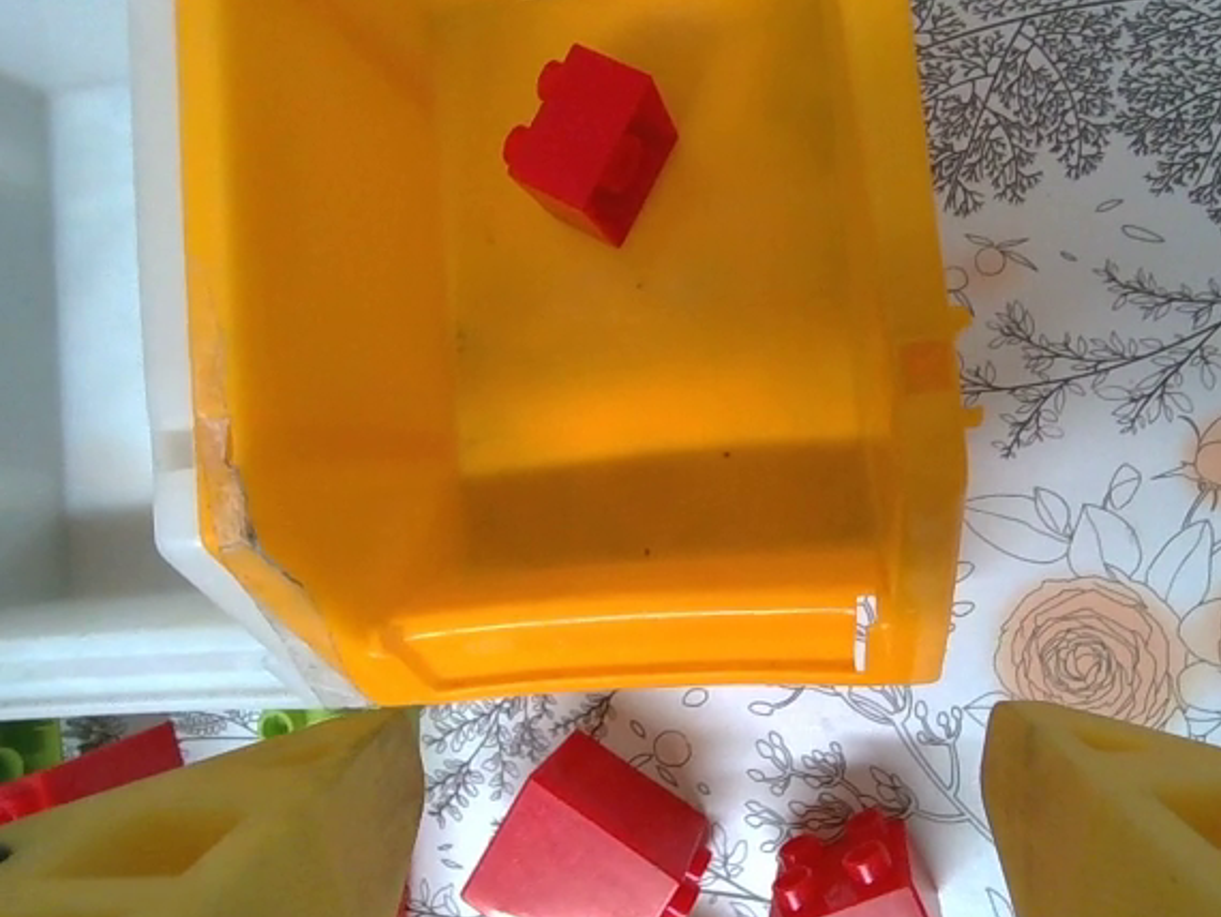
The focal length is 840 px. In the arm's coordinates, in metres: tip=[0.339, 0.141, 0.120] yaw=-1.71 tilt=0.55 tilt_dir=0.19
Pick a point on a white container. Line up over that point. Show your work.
White container: pixel (108, 630)
Spot straight below the gripper: (767, 643)
Gap right in the picture: about -0.144 m
Gap up in the picture: about 0.000 m
Picture right, in the arm's axes = (cos(yaw), sin(yaw)) = (cos(-1.71), sin(-1.71)) = (-0.139, -0.990)
Picture up, in the arm's axes = (-sin(yaw), cos(yaw)) = (0.990, -0.139)
Move = gap right * picture right + gap up * picture up = -0.144 * (-0.139, -0.990) + 0.000 * (0.990, -0.139) = (0.020, 0.143) m
Target = tip + move = (0.339, 0.141) + (0.020, 0.143) = (0.359, 0.284) m
Length of the move = sqrt(0.020^2 + 0.143^2) = 0.144 m
Lined up to begin with (within 0.02 m)? 0.144 >= 0.02, so no
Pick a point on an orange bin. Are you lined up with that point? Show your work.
Orange bin: pixel (510, 453)
Spot straight below the gripper: (767, 643)
Gap right in the picture: about -0.066 m
Gap up in the picture: about 0.039 m
Picture right, in the arm's axes = (cos(yaw), sin(yaw)) = (cos(-1.71), sin(-1.71)) = (-0.139, -0.990)
Picture up, in the arm's axes = (-sin(yaw), cos(yaw)) = (0.990, -0.139)
Move = gap right * picture right + gap up * picture up = -0.066 * (-0.139, -0.990) + 0.039 * (0.990, -0.139) = (0.048, 0.060) m
Target = tip + move = (0.339, 0.141) + (0.048, 0.060) = (0.387, 0.201) m
Length of the move = sqrt(0.048^2 + 0.060^2) = 0.077 m
Lined up (within 0.02 m)? 0.077 >= 0.02, so no
